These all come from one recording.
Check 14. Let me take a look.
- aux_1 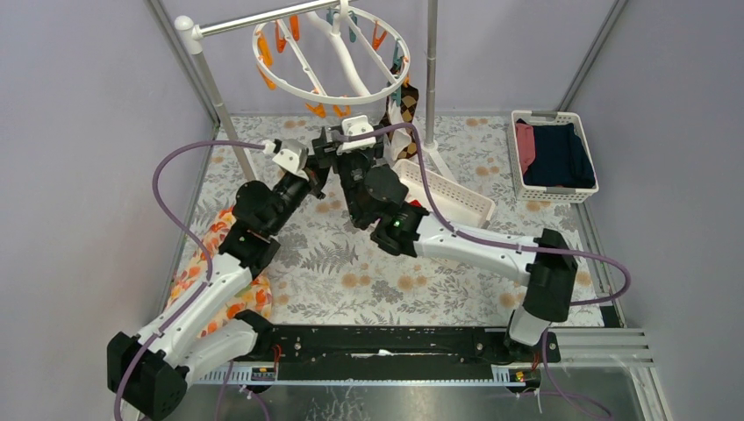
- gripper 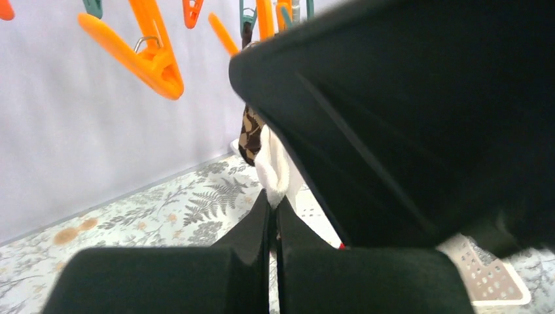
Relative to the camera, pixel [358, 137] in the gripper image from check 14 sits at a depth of 7.3 cm.
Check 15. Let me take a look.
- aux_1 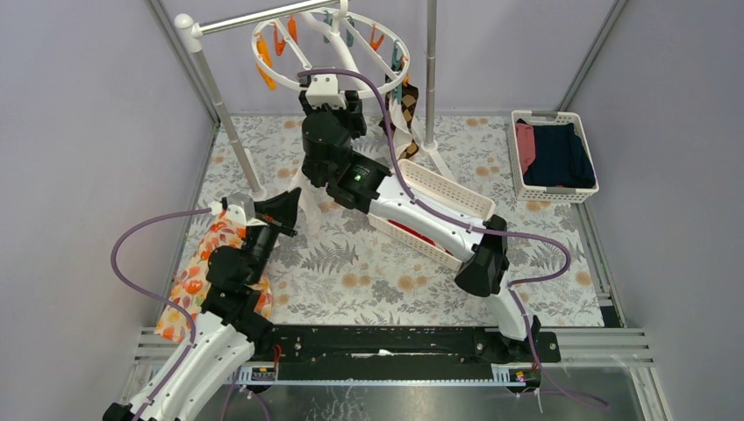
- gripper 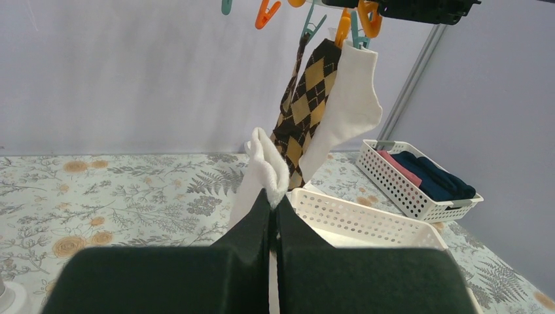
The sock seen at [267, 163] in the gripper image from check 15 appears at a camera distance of 13.8 cm.
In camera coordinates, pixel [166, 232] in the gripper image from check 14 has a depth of 53.2 cm.
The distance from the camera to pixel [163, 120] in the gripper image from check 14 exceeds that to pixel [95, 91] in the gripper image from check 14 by 9.9 cm.
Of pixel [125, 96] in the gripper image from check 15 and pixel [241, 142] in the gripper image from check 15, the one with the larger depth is pixel [241, 142] in the gripper image from check 15.
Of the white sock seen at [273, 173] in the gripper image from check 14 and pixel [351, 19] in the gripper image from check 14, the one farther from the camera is the white sock seen at [273, 173] in the gripper image from check 14.
